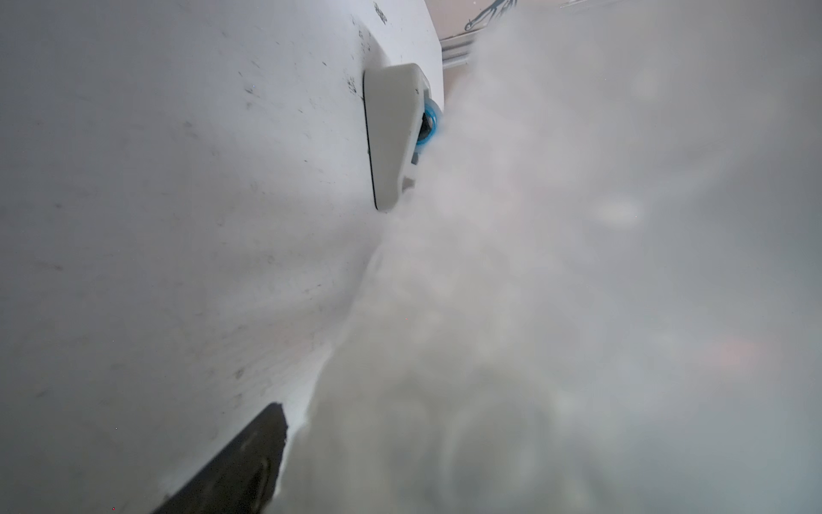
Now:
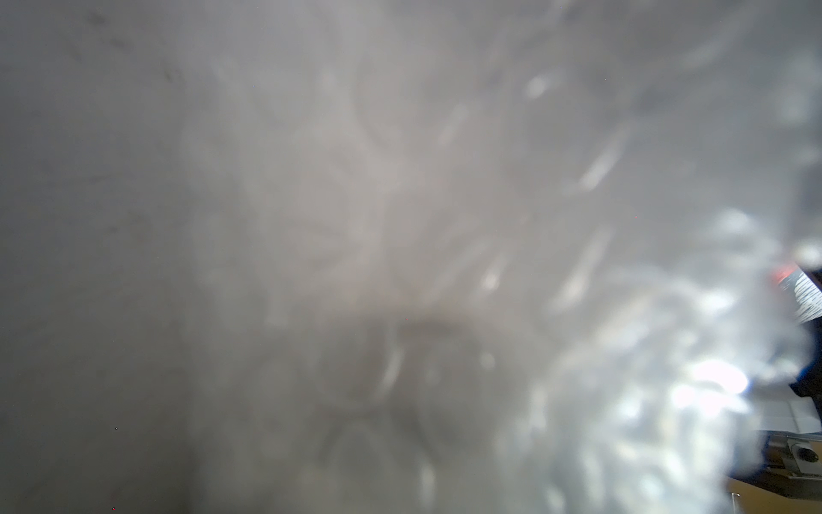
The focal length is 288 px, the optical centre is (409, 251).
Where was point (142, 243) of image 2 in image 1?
[176, 230]
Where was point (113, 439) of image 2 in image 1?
[123, 337]
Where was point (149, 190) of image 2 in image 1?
[189, 204]
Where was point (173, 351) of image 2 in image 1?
[171, 301]
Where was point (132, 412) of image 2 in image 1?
[138, 326]
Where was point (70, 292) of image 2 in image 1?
[135, 244]
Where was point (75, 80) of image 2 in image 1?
[173, 145]
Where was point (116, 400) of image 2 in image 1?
[133, 314]
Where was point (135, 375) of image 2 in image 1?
[147, 304]
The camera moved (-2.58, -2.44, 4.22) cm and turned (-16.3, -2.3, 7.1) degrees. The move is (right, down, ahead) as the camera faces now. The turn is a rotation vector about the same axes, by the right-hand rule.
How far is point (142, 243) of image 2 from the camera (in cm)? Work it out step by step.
In image 1: (176, 230)
Lens distortion: small
With the camera's turn undone = (176, 230) rotated by (16.3, 2.3, -7.1) degrees = (178, 176)
Shift in y = 176 - 243 = -67 px
Pixels from centre = 176 - 251 = -75 px
Depth = (focal length * move down - pixels from centre * move ahead) / shift = (288 * (-2.44) - (-75) * 4.22) / (-67) = (-702.72 - (-316.5)) / (-67) = -386.22 / (-67) = 5.8 cm
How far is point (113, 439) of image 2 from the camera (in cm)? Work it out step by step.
In image 1: (123, 337)
Lens distortion: small, but non-square pixels can throw off triangulation
Depth by eye ≈ 5.4 cm
